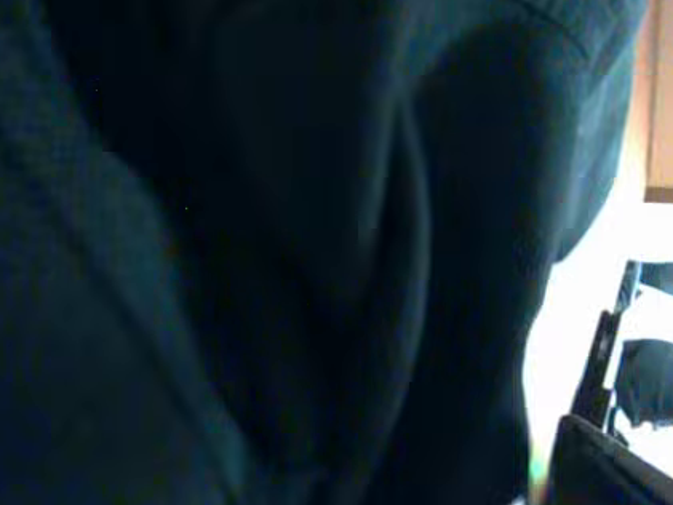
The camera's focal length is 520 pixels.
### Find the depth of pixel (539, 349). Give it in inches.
13.4 inches

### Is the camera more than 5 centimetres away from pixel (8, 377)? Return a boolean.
true

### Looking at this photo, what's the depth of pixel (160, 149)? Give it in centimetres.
8.4 centimetres

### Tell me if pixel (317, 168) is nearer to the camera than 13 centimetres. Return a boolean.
true

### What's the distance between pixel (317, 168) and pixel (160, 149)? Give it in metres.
0.025 metres

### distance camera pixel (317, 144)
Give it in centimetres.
8.8 centimetres

